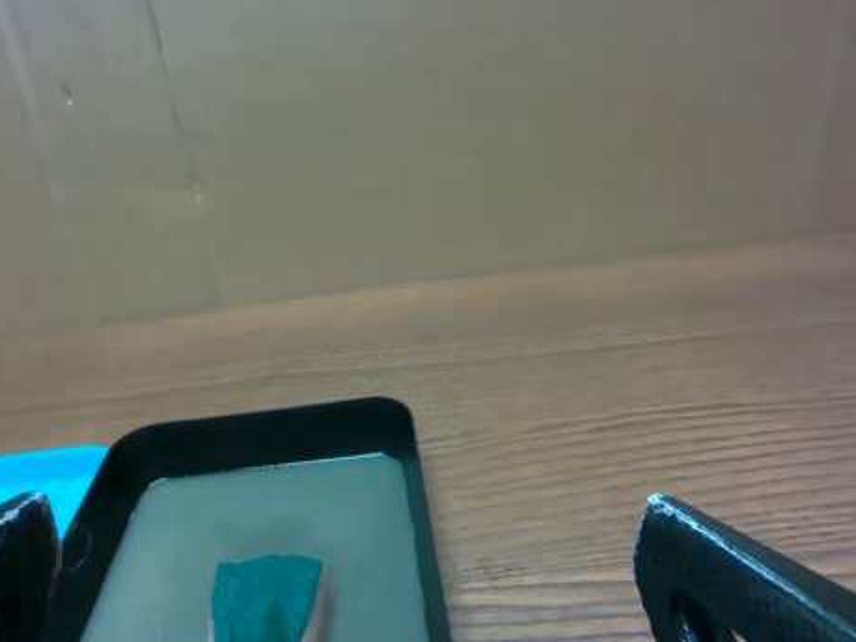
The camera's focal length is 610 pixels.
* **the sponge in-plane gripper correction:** Left by 3cm and down by 16cm
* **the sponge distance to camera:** 27cm
